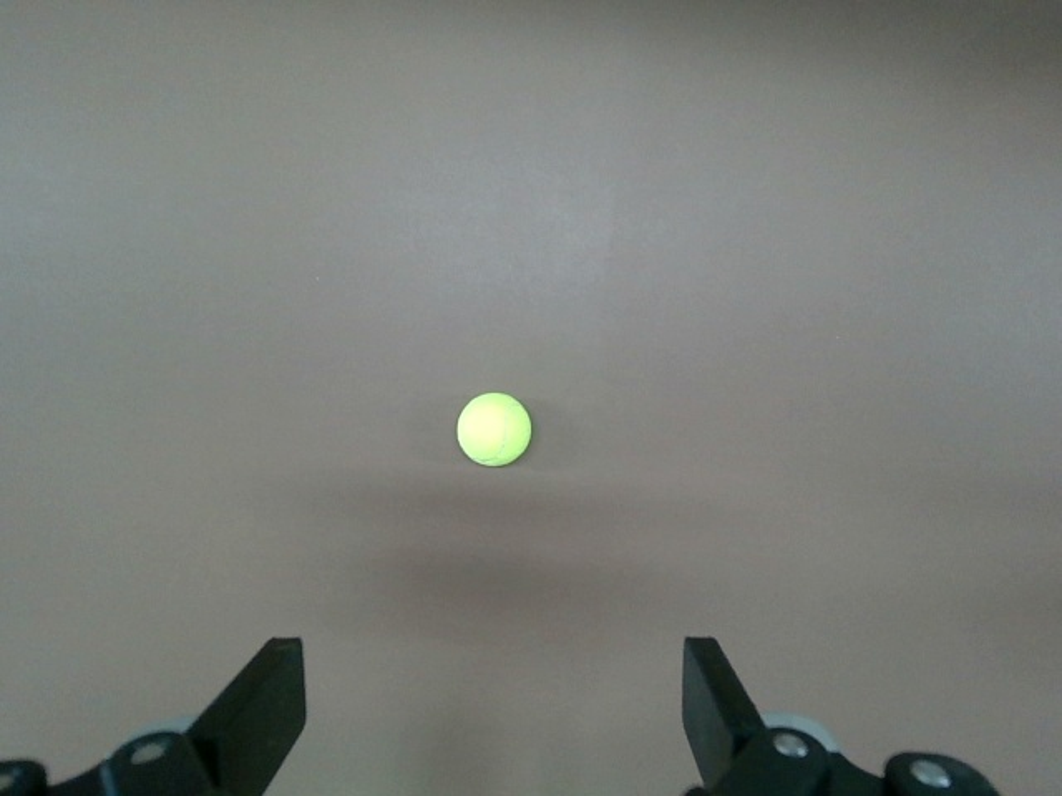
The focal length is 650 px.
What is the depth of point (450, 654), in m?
0.64
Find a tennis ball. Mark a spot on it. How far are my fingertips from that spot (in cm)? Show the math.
Where the fingertips would meet: at (495, 648), depth ≈ 16.4 cm
Tennis ball: at (495, 422), depth ≈ 56.2 cm
Forward = object depth − fingertip depth = 56.2 − 16.4 = 39.8 cm
Right of the fingertips ≈ -2.5 cm
Down from the fingertips ≈ -4.8 cm
Total distance = √(forward² + right² + down²) = √(39.8² + (-2.5)² + (-4.8)²) = 40.2 cm
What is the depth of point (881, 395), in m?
0.61
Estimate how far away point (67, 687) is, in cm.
64.2
